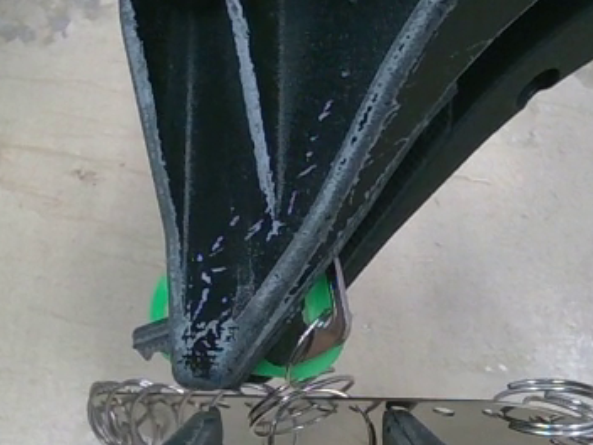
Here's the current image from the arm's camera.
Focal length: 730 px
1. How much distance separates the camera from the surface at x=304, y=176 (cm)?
About 12.3 centimetres
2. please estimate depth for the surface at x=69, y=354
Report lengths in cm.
About 28.4 centimetres
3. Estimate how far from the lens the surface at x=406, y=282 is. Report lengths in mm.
About 289 millimetres
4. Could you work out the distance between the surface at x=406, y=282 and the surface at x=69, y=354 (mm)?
About 135 millimetres
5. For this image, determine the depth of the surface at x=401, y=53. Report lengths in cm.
About 10.6 centimetres
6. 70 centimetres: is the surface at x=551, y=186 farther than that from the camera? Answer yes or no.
No
